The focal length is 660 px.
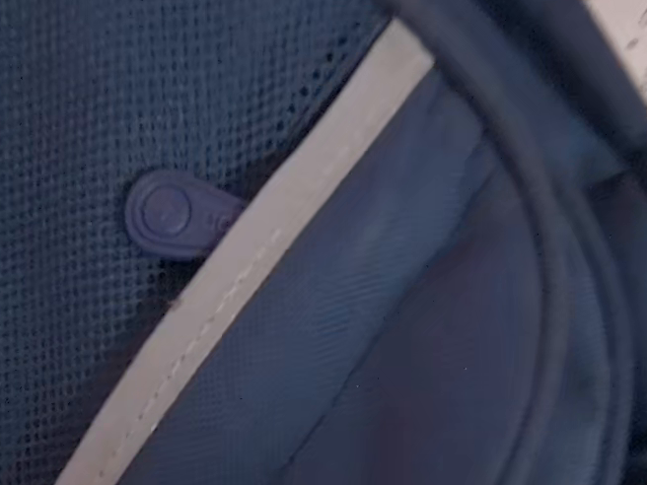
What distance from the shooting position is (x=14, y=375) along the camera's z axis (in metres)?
0.099

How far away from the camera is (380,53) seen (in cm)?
11.4

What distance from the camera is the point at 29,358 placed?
0.100 meters

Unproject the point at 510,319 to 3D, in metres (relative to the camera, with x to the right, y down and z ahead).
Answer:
(0.027, 0.012, 0.105)

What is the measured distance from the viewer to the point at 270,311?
0.338 ft

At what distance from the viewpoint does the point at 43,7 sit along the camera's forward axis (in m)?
0.109

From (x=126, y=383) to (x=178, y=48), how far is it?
1.99 inches

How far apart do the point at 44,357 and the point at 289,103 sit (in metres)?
0.054

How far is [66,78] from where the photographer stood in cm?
10.7

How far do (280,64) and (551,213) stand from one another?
1.82 inches

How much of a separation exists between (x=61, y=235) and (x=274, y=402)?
43 millimetres

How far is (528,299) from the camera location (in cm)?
10.6

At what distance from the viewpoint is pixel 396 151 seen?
0.360ft

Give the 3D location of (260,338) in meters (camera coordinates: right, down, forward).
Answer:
(-0.010, 0.014, 0.102)

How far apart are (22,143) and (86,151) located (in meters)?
0.010

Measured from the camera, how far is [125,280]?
104 mm

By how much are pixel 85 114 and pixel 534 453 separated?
8.5 centimetres

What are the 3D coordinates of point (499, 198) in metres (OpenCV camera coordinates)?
(0.025, -0.005, 0.111)
